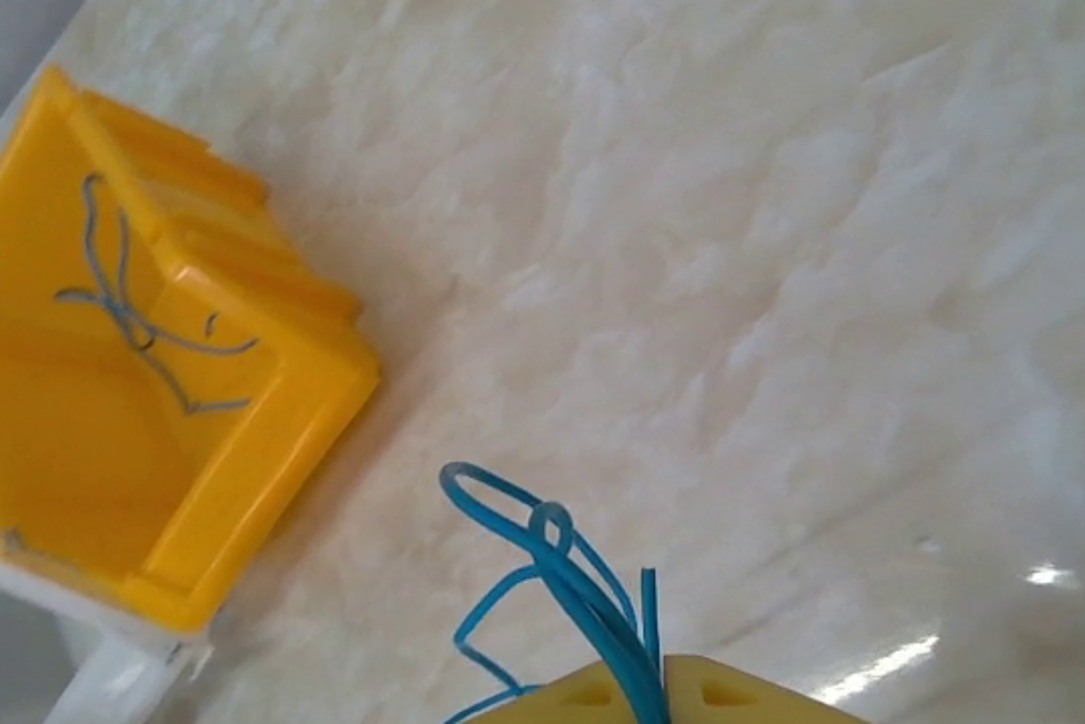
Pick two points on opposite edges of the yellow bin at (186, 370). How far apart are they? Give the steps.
Physical size ≈ 16.9 cm
Opposite edges: (40, 572), (238, 170)
Size in the image = √((238 − 40)² + (572 − 170)²) = 448 px
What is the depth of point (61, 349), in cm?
33.9
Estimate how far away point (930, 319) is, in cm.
19.6
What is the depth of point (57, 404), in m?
0.315
